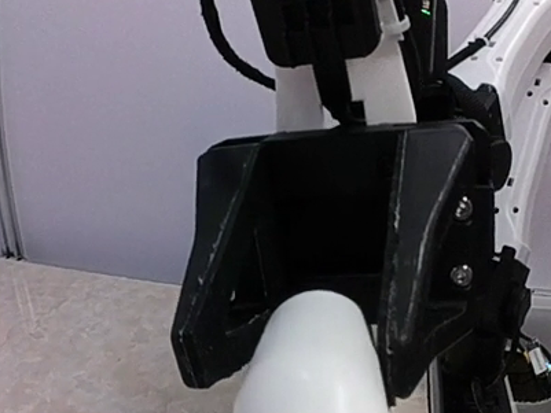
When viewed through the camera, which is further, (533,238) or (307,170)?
(533,238)

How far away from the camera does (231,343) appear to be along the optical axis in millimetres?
108

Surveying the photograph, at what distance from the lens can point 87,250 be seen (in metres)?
0.805

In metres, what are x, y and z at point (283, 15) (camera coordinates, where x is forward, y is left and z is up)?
(0.134, -0.002, 0.056)

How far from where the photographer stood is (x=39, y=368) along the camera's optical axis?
0.484m

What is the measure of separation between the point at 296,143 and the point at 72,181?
70.7cm

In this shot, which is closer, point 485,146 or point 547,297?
point 485,146

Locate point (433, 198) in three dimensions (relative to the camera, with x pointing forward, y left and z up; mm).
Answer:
(113, -38, 2)

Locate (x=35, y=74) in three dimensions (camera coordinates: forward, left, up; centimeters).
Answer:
(72.6, 40.2, 22.3)

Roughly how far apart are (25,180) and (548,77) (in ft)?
2.657

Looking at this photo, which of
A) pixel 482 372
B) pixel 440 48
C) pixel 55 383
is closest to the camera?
pixel 440 48

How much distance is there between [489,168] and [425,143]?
1.49 inches

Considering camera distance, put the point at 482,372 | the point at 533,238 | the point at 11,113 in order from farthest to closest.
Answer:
1. the point at 11,113
2. the point at 533,238
3. the point at 482,372

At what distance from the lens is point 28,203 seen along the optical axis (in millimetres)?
808

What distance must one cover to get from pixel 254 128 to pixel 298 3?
0.540m

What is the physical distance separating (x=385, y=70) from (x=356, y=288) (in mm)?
75

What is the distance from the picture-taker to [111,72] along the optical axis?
69.2cm

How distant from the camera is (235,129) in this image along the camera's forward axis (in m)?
0.674

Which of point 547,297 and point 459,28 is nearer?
point 459,28

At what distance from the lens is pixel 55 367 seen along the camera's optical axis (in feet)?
1.605

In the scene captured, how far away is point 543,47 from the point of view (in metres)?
0.342

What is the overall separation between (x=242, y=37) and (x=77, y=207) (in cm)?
39.7

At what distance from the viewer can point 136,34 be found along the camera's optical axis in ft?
2.187
